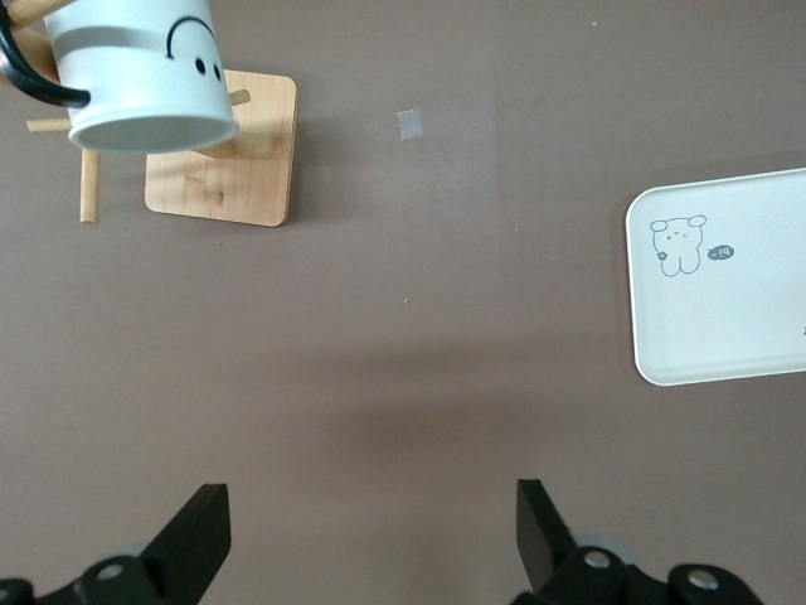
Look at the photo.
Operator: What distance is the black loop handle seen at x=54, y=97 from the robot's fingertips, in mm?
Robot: 249 millimeters
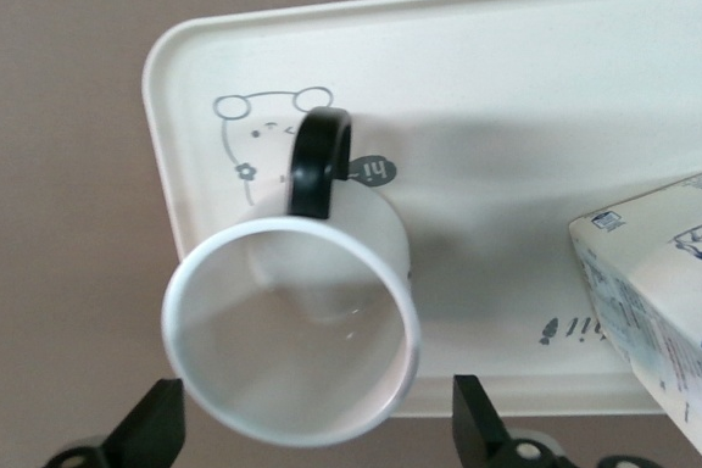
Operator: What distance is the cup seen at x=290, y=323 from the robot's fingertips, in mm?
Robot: 88 millimeters
